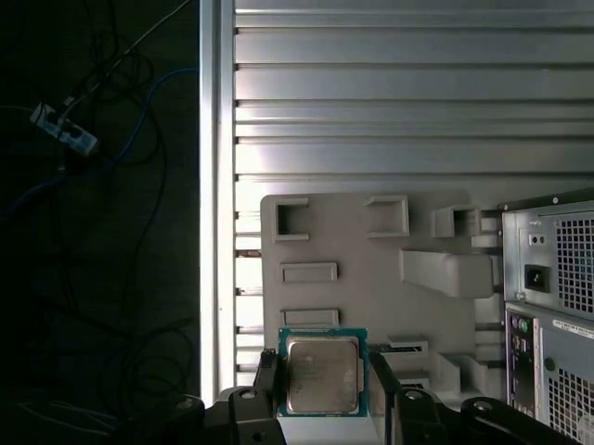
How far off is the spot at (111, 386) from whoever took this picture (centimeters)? 122cm
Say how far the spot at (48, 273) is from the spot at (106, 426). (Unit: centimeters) 55cm
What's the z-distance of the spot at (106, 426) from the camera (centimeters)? 122cm
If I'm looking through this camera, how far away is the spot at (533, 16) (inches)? 15in
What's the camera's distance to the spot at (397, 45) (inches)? 15in
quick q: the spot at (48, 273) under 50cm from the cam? No
